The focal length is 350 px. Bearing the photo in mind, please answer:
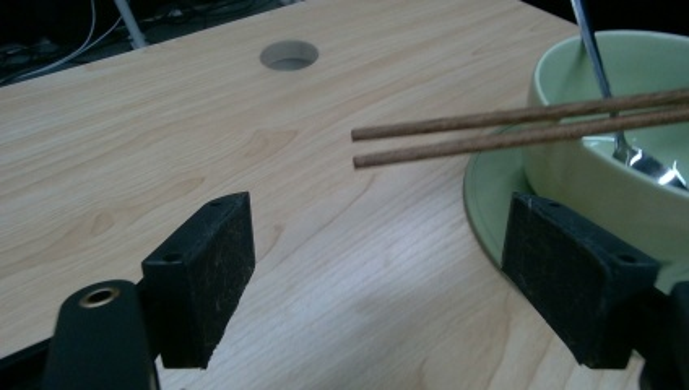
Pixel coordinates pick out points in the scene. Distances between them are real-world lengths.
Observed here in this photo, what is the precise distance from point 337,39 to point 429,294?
0.245 m

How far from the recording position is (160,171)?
21.9 centimetres

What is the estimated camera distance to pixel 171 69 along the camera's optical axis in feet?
0.952

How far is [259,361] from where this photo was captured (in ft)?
0.490

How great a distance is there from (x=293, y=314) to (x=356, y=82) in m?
0.186

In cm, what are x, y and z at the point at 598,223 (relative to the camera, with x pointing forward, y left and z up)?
(14.6, -10.6, -1.2)

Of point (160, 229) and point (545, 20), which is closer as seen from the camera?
point (160, 229)

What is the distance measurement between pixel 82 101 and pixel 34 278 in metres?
0.150

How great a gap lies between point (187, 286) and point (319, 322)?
4.05 inches

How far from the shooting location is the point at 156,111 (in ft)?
0.840

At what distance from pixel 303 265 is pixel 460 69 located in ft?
0.691

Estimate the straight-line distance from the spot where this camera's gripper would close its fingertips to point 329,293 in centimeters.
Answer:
7.0

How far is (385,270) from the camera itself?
17.6 centimetres

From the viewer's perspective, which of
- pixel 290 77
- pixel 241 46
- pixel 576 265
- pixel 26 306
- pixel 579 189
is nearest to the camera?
pixel 576 265

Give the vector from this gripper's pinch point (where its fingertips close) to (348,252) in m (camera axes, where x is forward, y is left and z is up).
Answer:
(0.069, 0.008, -0.022)

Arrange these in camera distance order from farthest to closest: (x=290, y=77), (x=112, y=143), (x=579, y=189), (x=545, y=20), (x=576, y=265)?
(x=545, y=20) > (x=290, y=77) > (x=112, y=143) > (x=579, y=189) > (x=576, y=265)

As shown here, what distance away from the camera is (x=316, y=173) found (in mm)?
217

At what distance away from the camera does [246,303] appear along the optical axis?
0.166 meters

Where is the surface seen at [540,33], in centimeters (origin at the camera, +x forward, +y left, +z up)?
(32.4, -18.1, 15.0)

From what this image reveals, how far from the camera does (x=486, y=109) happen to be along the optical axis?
25.4 cm

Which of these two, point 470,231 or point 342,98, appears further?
point 342,98

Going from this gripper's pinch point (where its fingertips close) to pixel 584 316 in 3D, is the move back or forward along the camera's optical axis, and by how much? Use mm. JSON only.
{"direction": "back", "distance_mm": 44}

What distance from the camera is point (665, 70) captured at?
0.612ft

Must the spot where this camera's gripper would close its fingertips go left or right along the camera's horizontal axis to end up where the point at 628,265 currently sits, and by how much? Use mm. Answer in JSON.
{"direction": "right", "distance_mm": 41}

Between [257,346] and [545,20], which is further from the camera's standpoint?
[545,20]

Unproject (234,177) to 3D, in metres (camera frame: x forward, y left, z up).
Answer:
(0.215, 0.067, 0.011)

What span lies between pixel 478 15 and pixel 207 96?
27.0 cm
